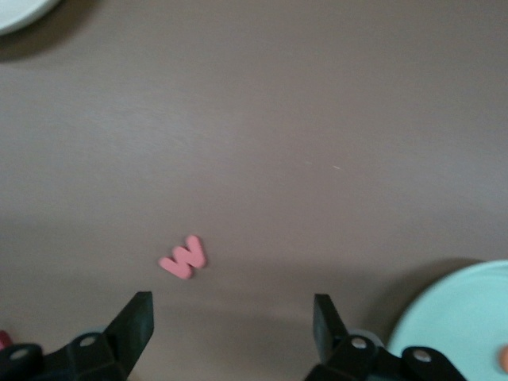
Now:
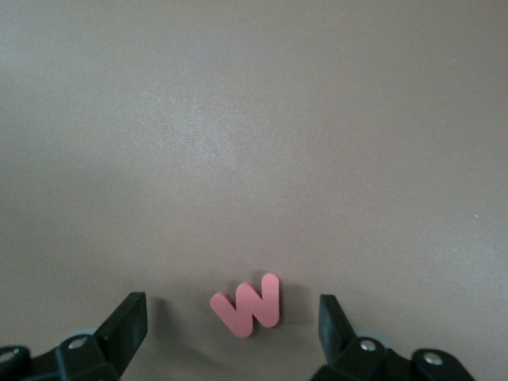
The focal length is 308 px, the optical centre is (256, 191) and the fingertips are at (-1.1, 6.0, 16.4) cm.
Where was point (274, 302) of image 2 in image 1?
[199, 252]
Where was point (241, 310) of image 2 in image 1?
[180, 262]
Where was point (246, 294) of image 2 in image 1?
[181, 253]
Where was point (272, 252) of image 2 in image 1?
[190, 222]
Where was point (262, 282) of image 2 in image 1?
[188, 242]
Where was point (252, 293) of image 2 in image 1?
[184, 251]
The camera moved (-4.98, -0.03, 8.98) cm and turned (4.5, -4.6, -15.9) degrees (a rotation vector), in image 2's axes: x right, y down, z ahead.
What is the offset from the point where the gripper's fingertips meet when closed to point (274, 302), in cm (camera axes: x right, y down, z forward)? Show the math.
In image 1: (199, 252)
Lens distortion: small
With the camera's turn undone = (199, 252) rotated by (-4.5, 4.6, 15.9) degrees = (205, 262)
Parallax in x = 205 - 274 = -69 px
Pixels from centre = 205 - 256 = -51 px
Depth = (focal length · move right - pixels from centre · move ahead) / parallax = (308 · (-4.98) - (-51) · 8.98) / (-69) = (-1533.84 - (-457.98)) / (-69) = -1075.86 / (-69) = 15.6 cm
Right of the camera = (x - centre x) · depth / focal length = (274 - 256) · 15.6 / 308 = 0.9 cm
Down from the camera = (y - centre y) · depth / focal length = (302 - 191) · 15.6 / 308 = 5.6 cm
Offset = (right, down, depth) - fingertips = (0.9, 5.6, 15.6) - (-1.1, 6.0, 16.4) = (2.0, -0.4, -0.8) cm
Between the fingers? yes
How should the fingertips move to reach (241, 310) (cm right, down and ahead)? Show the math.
In image 1: (180, 262)
Lens distortion: small
With the camera's turn undone = (180, 262) rotated by (-4.5, 4.6, 15.9) degrees = (185, 266)
Parallax in x = 185 - 241 = -56 px
Pixels from centre = 185 - 256 = -71 px
Depth = (focal length · move right - pixels from centre · move ahead) / parallax = (308 · (-4.98) - (-71) · 8.98) / (-56) = (-1533.84 - (-637.58)) / (-56) = -896.26 / (-56) = 16.0 cm
Right of the camera = (x - centre x) · depth / focal length = (241 - 256) · 16.0 / 308 = -0.8 cm
Down from the camera = (y - centre y) · depth / focal length = (310 - 191) · 16.0 / 308 = 6.2 cm
Offset = (right, down, depth) - fingertips = (-0.8, 6.2, 16.0) - (-1.1, 6.0, 16.4) = (0.3, 0.2, -0.4) cm
Between the fingers? yes
